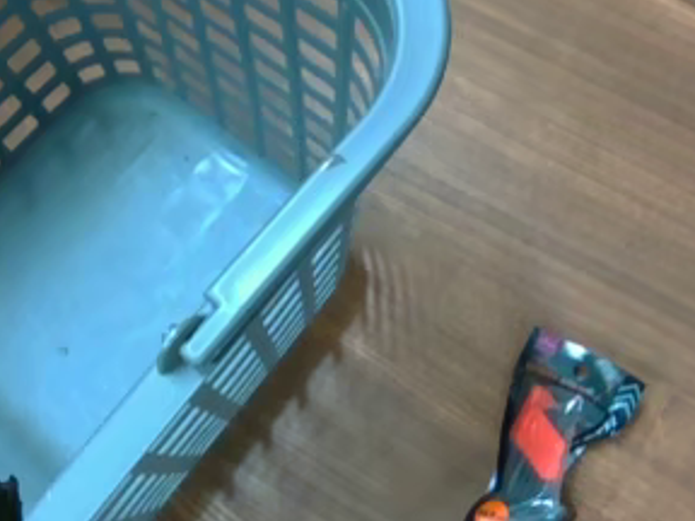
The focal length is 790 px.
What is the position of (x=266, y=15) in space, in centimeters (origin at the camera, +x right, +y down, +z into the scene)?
(-3.8, -11.9, 37.9)

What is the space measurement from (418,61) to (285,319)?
0.566ft

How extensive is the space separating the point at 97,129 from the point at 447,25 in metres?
0.358

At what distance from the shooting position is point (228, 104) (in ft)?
1.705

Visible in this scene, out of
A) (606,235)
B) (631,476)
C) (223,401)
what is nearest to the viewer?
(223,401)

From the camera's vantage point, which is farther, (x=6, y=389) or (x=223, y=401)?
(x=6, y=389)

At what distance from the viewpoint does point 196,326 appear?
0.824 feet

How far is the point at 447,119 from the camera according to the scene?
1.906 ft

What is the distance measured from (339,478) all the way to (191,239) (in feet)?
0.610

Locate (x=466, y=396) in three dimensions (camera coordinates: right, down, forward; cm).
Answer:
(7.9, 9.0, 51.5)

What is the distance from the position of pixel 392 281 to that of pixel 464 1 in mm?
240

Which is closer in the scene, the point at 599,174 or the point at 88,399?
the point at 88,399

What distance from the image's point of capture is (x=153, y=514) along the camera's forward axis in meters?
0.463

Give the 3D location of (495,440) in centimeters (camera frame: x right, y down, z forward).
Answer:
(9.7, 11.6, 50.5)

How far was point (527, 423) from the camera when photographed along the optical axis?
48.9 cm

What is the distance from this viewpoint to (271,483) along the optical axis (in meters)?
0.505

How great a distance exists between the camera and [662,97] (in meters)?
0.577

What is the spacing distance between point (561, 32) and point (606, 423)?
0.304m

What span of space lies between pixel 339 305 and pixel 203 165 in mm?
137

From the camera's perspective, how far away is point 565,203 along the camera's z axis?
1.819 ft

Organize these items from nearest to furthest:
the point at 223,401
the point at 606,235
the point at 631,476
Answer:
the point at 223,401 < the point at 631,476 < the point at 606,235

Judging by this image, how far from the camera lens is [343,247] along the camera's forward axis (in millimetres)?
432

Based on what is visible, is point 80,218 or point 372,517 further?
point 80,218
